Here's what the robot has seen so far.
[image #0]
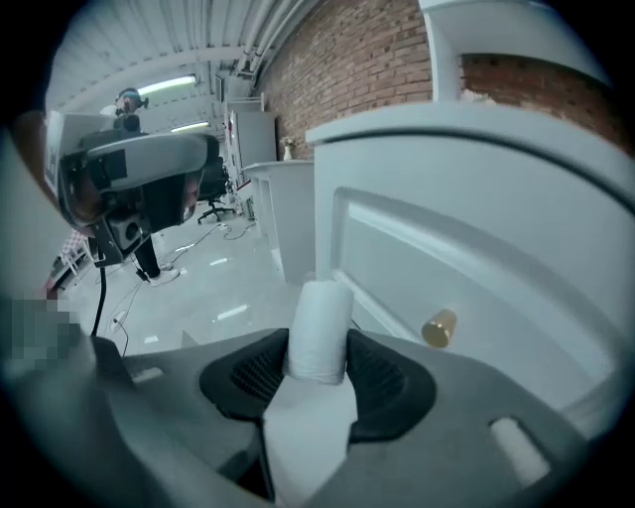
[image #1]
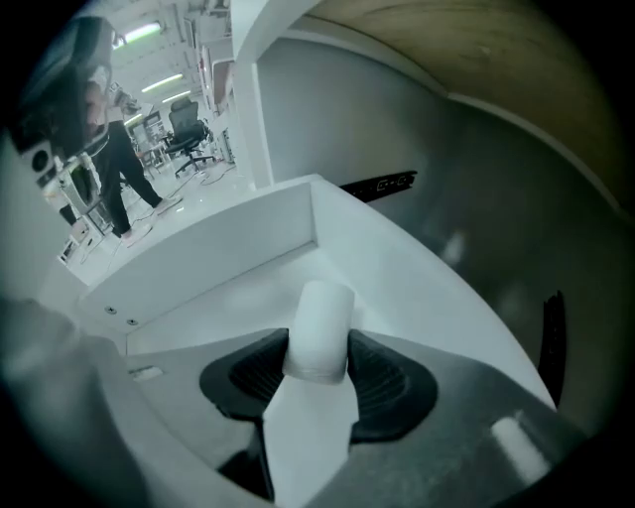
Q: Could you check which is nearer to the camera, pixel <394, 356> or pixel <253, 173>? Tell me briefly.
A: I'd say pixel <394, 356>.
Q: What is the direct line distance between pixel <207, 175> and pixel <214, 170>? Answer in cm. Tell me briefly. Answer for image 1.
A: Best guess: 17 cm.
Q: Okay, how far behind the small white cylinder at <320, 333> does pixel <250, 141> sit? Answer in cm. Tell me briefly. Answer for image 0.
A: Approximately 155 cm.
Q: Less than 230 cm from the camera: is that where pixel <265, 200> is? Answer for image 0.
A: Yes
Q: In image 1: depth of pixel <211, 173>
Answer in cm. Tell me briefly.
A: Somewhere near 139 cm.
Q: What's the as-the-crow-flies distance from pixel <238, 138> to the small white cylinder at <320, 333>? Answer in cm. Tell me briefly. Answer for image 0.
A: It's about 234 cm.
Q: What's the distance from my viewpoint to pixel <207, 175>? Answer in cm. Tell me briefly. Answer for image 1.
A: Around 134 cm.
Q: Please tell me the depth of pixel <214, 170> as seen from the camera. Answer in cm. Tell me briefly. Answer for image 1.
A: About 145 cm.
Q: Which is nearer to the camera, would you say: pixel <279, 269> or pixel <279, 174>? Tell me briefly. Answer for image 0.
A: Pixel <279, 174>, it seems.
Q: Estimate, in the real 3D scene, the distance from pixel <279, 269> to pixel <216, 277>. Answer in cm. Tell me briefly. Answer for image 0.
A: Best guess: 49 cm.
